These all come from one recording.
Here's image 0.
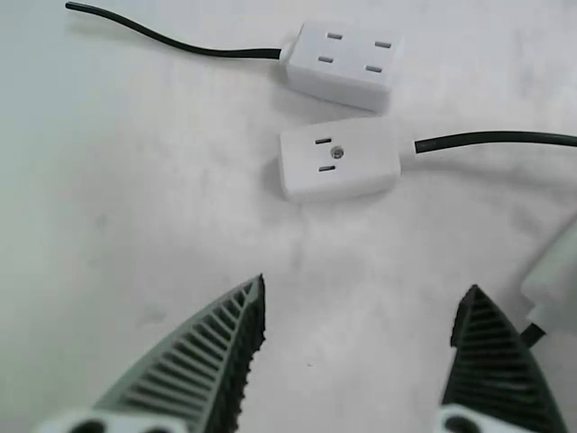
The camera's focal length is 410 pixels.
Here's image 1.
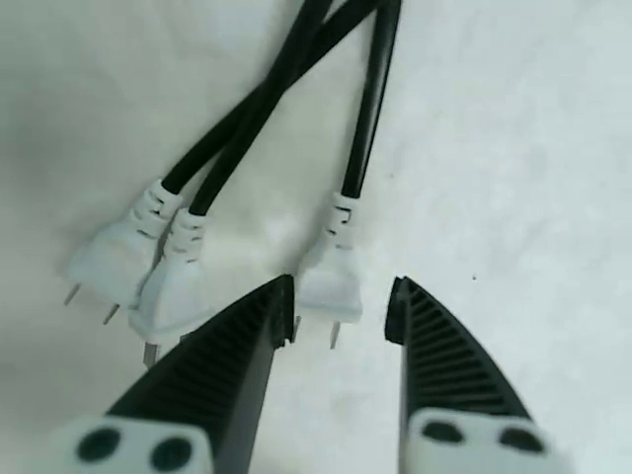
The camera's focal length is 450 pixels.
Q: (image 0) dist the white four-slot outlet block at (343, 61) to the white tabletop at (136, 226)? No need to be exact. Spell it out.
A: Eleven centimetres
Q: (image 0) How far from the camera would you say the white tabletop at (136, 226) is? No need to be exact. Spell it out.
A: Eighteen centimetres
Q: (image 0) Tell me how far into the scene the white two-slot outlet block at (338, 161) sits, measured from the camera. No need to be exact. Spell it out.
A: Sixteen centimetres
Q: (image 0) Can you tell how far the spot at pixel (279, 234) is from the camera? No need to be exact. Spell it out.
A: Seventeen centimetres
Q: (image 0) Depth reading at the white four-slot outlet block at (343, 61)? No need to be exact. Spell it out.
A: Sixteen centimetres
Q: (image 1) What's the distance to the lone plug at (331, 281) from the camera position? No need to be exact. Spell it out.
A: Thirteen centimetres
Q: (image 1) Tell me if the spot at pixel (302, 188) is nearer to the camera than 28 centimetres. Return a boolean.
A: True
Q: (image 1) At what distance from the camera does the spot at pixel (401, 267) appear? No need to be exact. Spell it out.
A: Fourteen centimetres
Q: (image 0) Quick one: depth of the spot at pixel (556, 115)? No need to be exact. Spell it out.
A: Sixteen centimetres
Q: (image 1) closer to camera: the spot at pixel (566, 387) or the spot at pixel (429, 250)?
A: The spot at pixel (429, 250)
